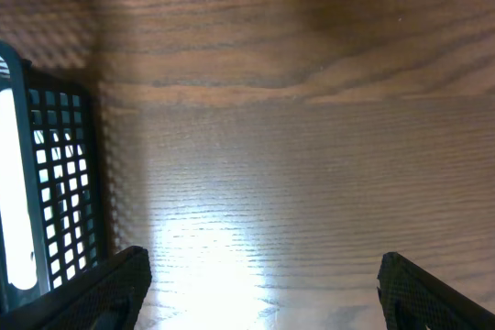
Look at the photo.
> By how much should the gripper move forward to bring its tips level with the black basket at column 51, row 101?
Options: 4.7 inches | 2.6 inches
4.7 inches
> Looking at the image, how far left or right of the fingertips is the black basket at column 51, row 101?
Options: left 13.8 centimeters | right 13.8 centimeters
left 13.8 centimeters
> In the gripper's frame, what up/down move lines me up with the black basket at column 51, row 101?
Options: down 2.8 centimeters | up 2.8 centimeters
up 2.8 centimeters
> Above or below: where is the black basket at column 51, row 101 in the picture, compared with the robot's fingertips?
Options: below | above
above
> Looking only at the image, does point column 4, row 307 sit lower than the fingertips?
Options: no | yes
yes
